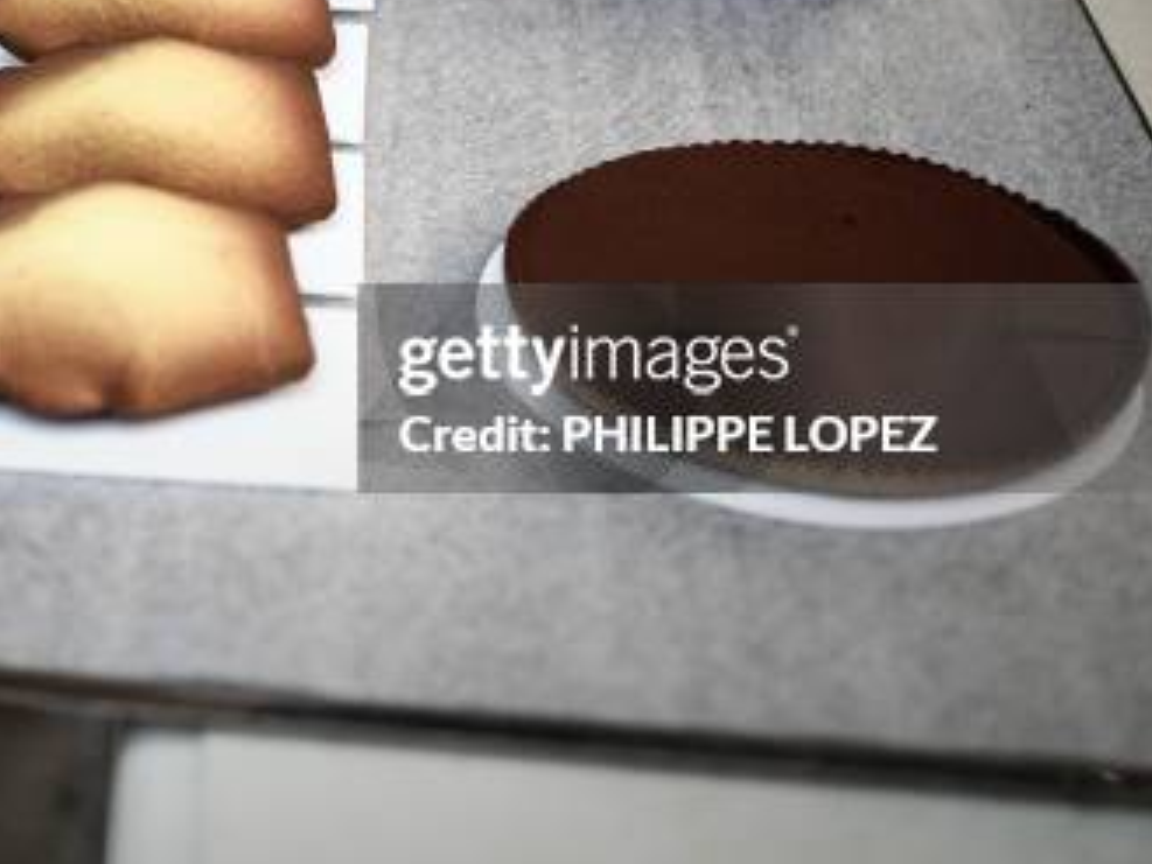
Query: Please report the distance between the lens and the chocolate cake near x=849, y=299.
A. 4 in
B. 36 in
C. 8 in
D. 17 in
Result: B. 36 in
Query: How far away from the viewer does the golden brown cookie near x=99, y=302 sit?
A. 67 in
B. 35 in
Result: B. 35 in
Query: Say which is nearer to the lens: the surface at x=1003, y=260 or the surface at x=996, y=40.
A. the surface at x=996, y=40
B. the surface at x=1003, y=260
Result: B. the surface at x=1003, y=260
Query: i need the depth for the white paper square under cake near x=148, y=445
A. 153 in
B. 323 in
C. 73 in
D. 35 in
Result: D. 35 in
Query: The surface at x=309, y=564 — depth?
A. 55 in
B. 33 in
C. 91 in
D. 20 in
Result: B. 33 in
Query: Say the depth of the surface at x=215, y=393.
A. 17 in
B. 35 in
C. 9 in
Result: B. 35 in
